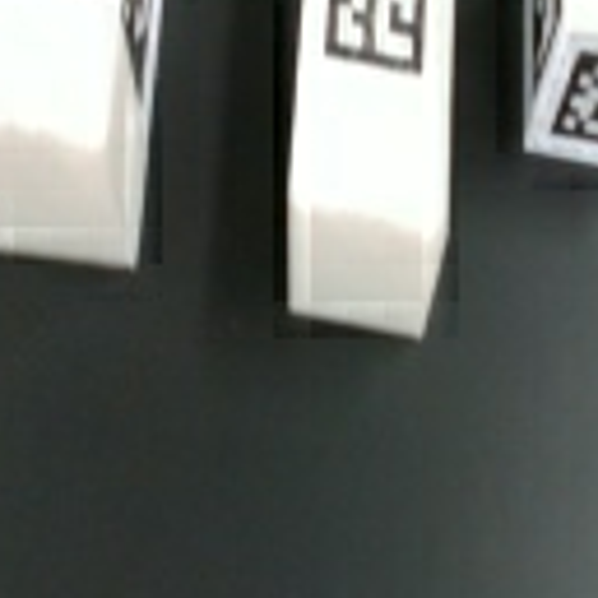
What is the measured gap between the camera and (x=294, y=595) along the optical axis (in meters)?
0.148

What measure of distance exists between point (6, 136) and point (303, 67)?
0.182 feet

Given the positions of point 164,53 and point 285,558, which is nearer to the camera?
point 285,558

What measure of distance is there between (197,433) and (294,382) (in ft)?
0.070

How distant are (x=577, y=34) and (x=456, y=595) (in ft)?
0.231

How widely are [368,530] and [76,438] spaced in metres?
0.061

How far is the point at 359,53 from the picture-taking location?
14.4 cm

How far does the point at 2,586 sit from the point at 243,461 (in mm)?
48

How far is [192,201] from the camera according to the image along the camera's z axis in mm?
169

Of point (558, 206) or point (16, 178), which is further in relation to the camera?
point (558, 206)

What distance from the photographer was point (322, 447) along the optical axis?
15.5 cm

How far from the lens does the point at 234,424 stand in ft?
0.513

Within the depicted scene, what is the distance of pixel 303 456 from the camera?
0.508 ft

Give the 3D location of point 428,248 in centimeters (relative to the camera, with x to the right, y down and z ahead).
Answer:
(2.5, -0.6, 14.1)

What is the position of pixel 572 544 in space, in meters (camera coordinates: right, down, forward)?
(0.058, 0.029, 0.151)

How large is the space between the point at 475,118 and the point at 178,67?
7.1cm

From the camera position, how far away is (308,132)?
0.140 m

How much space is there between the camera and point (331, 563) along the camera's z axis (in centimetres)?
14.9

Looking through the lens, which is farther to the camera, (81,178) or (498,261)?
(498,261)

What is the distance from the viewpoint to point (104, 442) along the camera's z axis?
15.5cm

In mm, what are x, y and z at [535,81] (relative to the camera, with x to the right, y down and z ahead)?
(55, -29, 168)
